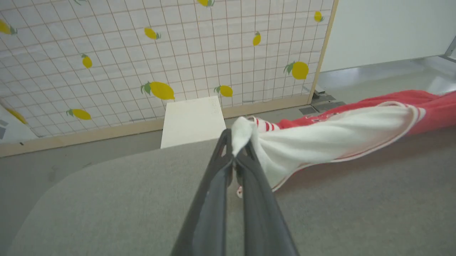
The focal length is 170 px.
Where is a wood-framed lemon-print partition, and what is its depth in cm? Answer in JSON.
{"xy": [177, 53], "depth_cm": 61.2}
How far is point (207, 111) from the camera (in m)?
0.677
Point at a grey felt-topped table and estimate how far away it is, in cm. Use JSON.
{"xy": [106, 206], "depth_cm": 20.0}
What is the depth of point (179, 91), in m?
0.709
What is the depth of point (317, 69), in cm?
77.1
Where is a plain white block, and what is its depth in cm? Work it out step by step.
Location: (192, 120)
Endpoints: (163, 124), (222, 113)
Size in the image = sqrt((222 - 163)^2 + (124 - 113)^2) = 60 px
Actual size ≈ 22.4 cm
Depth = focal length * actual size / size in the image = 170 * 22.4 / 60 = 63.5 cm
